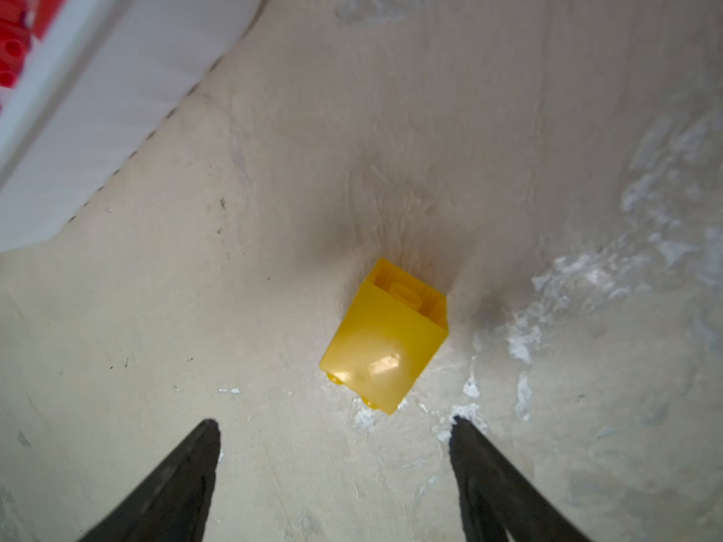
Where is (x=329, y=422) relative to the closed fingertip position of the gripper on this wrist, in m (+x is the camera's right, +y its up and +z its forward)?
(-0.008, -0.028, 0.071)

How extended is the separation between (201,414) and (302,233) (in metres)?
0.136

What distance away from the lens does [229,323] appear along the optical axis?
16.4 cm

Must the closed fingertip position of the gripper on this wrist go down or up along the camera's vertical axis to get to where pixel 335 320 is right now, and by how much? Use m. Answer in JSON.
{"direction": "up", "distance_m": 0.026}

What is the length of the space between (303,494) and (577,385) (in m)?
0.158

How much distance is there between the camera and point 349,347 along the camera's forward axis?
11.2 cm

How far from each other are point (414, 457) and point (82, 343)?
230 millimetres

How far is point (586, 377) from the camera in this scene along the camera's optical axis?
0.423 feet

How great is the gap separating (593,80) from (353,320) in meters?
0.107

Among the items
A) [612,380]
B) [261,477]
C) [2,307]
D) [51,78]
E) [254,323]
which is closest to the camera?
[51,78]

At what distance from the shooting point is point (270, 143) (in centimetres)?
13.2

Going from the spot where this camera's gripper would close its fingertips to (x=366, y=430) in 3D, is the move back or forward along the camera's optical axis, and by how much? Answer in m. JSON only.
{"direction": "forward", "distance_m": 0.067}

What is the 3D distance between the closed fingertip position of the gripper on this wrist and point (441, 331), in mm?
48

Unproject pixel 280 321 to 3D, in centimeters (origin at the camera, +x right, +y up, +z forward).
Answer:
(-4.2, -2.5, 15.6)

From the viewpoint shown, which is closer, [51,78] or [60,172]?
[51,78]

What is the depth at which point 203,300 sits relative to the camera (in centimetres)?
16.4

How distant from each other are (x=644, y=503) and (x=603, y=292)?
8.8 centimetres

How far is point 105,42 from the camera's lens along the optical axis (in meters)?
0.073

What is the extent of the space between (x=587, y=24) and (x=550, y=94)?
1.9 cm

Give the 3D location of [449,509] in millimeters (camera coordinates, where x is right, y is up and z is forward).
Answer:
(44, -114, 162)

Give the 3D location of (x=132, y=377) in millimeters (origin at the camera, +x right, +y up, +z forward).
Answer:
(-157, -69, 196)

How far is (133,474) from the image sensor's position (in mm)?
226

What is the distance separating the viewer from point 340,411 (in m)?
0.162

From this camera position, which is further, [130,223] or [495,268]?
[130,223]

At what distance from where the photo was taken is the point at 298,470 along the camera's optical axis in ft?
0.593

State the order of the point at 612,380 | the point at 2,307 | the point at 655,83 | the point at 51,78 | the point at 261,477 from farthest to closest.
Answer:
1. the point at 2,307
2. the point at 261,477
3. the point at 612,380
4. the point at 655,83
5. the point at 51,78

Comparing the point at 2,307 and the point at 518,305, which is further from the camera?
the point at 2,307
